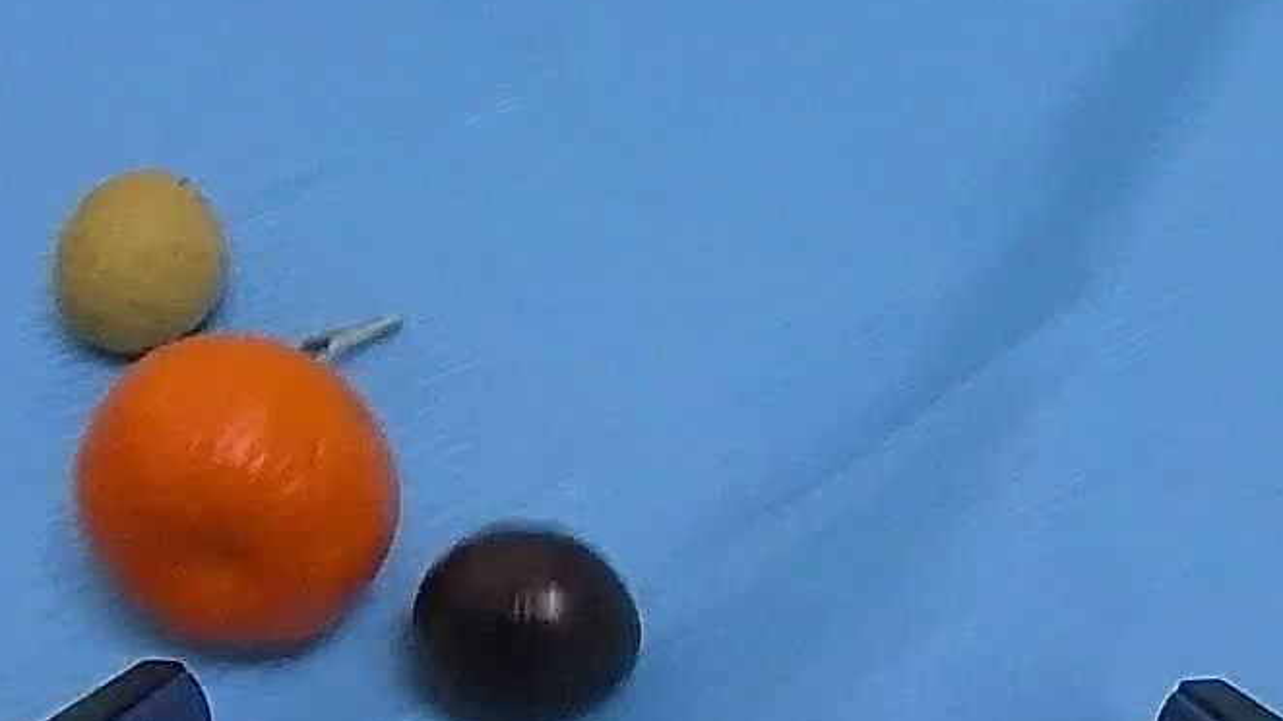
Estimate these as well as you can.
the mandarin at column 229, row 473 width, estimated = 3.8 centimeters
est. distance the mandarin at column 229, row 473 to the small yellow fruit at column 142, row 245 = 5.8 centimeters
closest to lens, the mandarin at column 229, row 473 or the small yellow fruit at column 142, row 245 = the mandarin
